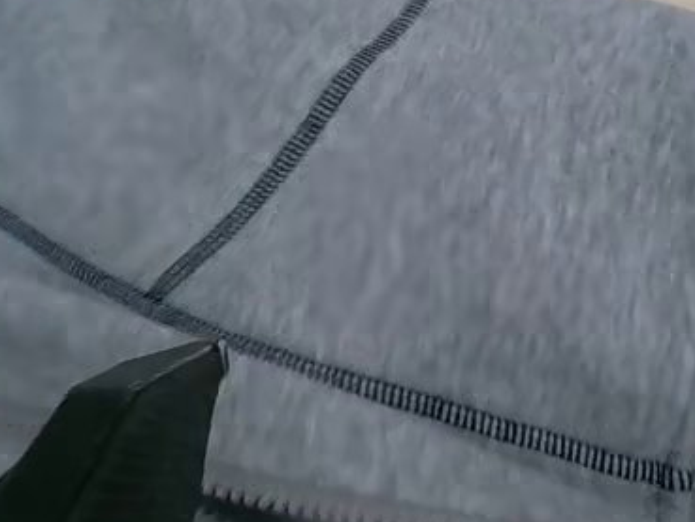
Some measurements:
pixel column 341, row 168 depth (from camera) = 15.9 cm.
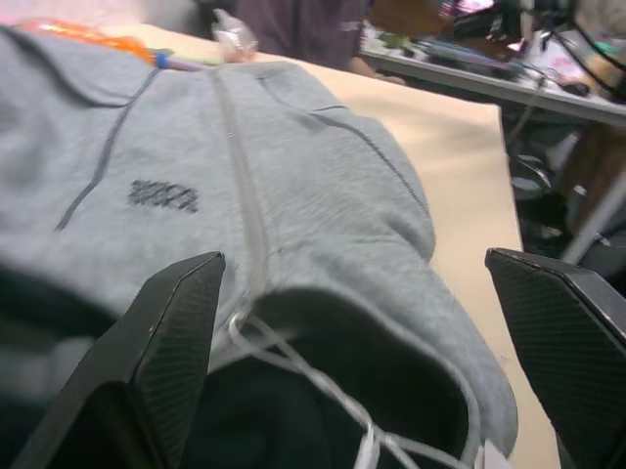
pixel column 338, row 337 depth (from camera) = 13.1 cm.
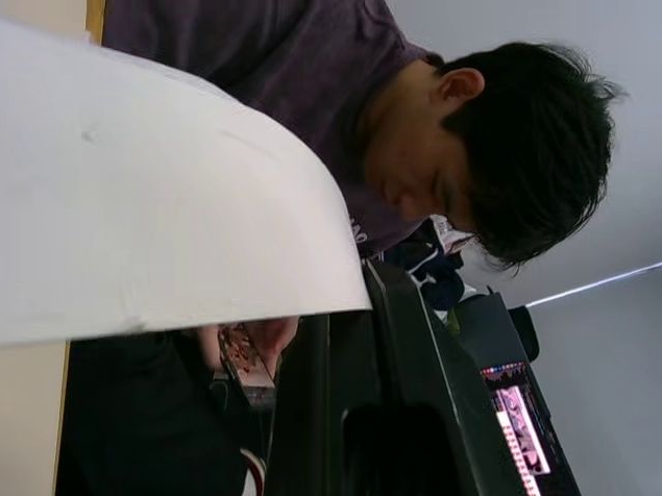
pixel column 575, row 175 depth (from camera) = 36.4 cm.
